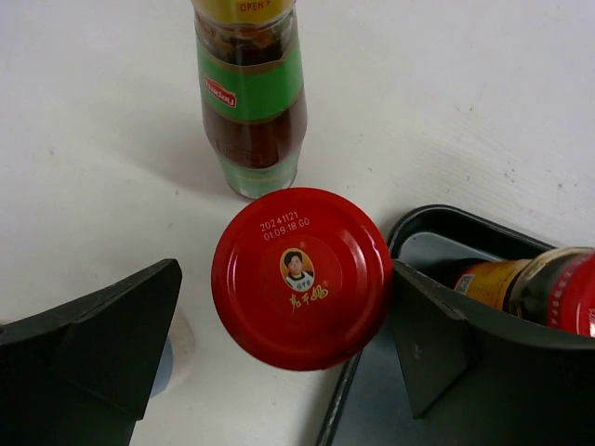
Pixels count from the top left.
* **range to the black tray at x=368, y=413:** 25.2 centimeters
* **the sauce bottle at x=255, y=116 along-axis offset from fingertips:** 4.1 centimeters
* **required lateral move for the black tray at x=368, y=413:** Right
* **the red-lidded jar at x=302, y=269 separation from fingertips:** 2.7 centimeters
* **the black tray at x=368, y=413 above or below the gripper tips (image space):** Below
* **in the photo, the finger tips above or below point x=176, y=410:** Above
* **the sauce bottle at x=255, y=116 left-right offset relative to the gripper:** 0.9 centimeters to the left
